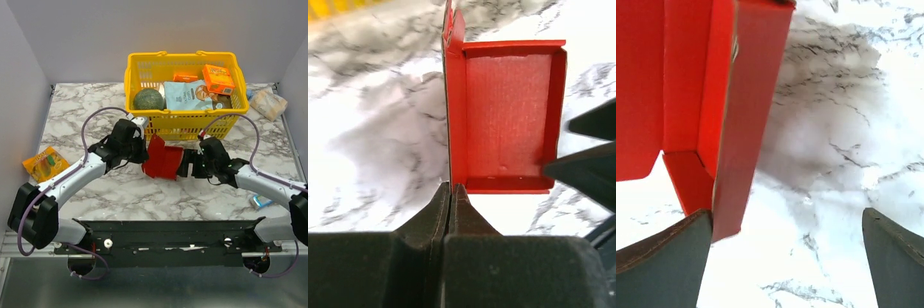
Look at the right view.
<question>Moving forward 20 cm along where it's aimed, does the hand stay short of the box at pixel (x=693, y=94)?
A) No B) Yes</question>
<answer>A</answer>
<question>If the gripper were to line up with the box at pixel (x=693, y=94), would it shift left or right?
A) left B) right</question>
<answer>A</answer>
